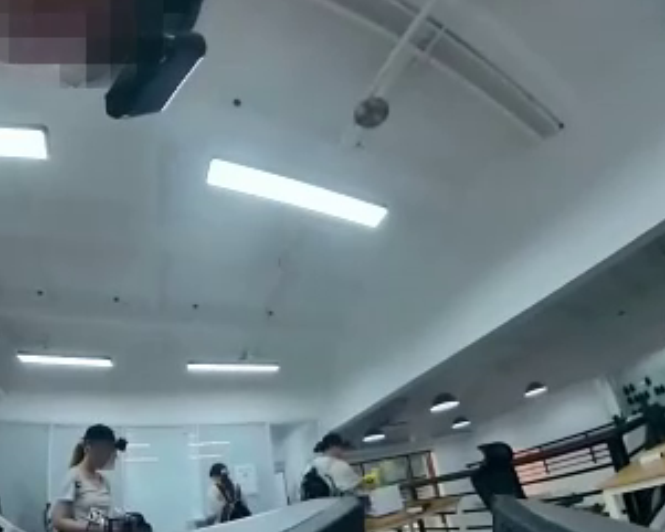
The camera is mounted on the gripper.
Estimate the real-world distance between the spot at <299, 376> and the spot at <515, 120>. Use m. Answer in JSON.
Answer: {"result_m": 5.057}
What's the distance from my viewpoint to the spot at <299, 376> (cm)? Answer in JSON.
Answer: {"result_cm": 579.5}
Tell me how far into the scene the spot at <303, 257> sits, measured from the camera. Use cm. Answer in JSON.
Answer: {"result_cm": 410.6}
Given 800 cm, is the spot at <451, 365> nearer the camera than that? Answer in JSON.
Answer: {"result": true}
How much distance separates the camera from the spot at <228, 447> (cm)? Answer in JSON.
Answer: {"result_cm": 473.6}
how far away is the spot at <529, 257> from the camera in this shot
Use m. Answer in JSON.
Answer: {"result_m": 2.516}
